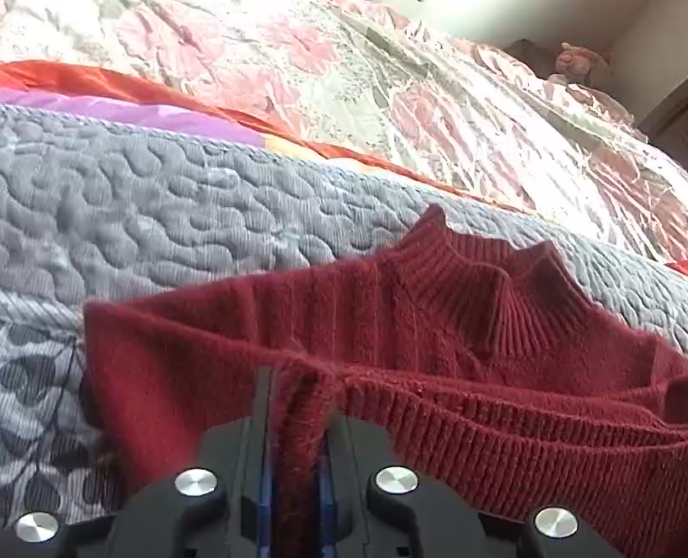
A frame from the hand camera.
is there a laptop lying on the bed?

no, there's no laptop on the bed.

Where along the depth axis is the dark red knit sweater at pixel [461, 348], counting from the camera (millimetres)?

Depth: 316 mm.

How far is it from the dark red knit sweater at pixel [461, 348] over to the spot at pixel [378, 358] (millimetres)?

Straight line: 59 mm.

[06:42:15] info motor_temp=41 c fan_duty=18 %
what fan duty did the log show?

the log showed a fan duty of 18 %.

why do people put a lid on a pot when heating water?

a lid keeps the heat in so the water boils faster.

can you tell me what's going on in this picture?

a black gripper is pinching part of a folded dark red ribbed sweater on a bed with a grey quilted edge and a pink floral cover.

